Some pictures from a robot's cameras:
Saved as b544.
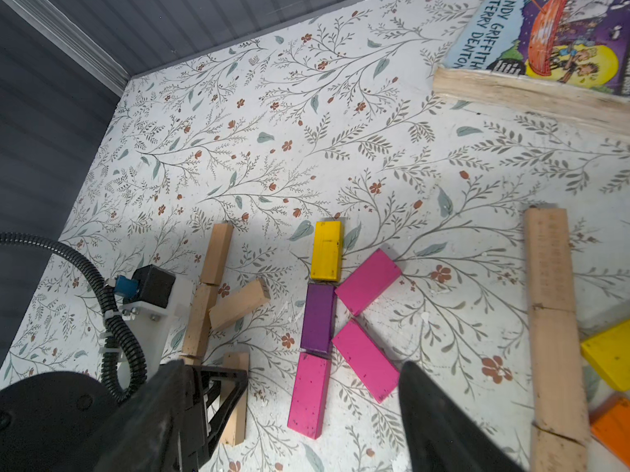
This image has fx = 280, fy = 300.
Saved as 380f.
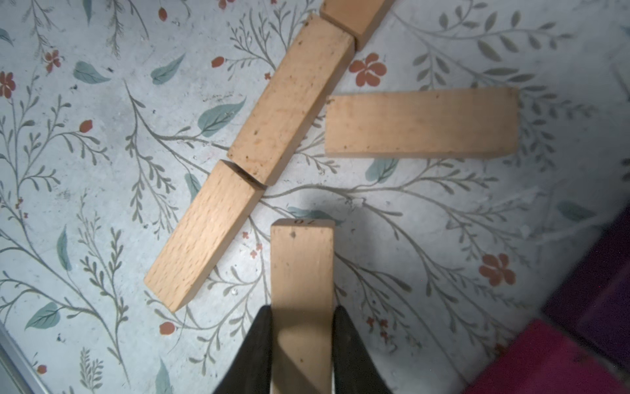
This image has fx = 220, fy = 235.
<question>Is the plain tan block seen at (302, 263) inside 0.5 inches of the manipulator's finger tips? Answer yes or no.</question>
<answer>no</answer>
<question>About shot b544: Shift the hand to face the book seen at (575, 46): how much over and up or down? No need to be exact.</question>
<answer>right by 10 inches, then up by 4 inches</answer>
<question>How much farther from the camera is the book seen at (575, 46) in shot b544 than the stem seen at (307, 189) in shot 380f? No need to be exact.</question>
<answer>5 inches</answer>
